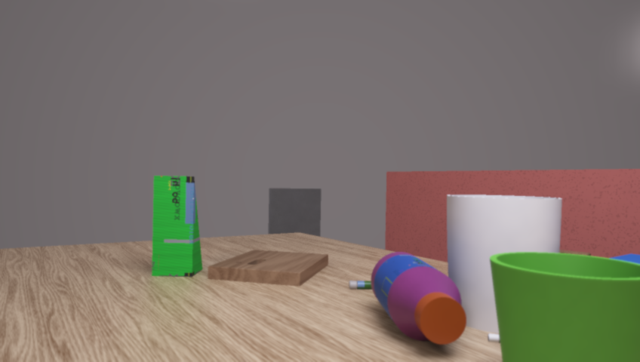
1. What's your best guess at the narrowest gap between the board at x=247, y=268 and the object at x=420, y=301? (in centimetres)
11 centimetres
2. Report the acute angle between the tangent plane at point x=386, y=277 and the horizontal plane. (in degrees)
59°
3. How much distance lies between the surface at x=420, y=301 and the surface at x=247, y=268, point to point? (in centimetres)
25 centimetres
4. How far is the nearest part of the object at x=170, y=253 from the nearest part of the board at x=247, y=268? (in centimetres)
2 centimetres
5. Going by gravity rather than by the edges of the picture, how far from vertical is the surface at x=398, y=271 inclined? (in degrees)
52°
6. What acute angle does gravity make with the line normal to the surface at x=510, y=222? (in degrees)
88°
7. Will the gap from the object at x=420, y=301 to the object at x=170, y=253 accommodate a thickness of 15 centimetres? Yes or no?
Yes
